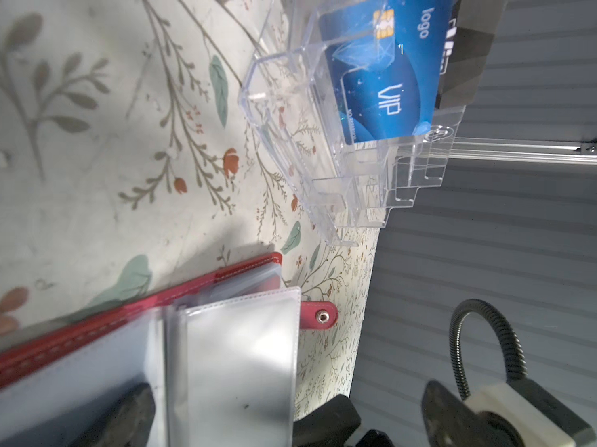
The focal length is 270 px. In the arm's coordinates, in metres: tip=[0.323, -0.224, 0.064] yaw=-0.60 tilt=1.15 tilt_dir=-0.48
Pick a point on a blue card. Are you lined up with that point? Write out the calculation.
Blue card: at (384, 67)
Where the gripper would land, going straight down: (232, 374)
Offset right in the image ≈ 0.100 m
Offset up in the image ≈ 0.109 m
Image right, in the arm's axes = (cos(yaw), sin(yaw)) = (cos(-0.60), sin(-0.60)) = (0.825, -0.565)
Image up, in the arm's axes = (-sin(yaw), cos(yaw)) = (0.565, 0.825)
Move = offset right × image right + offset up × image up = 0.100 × (0.825, -0.565) + 0.109 × (0.565, 0.825) = (0.144, 0.033) m
Target = tip + move = (0.323, -0.224) + (0.144, 0.033) = (0.467, -0.191) m
Length of the move = √(0.144² + 0.033²) = 0.148 m
Lined up (within 0.02 m)? 0.148 ≥ 0.02, so no
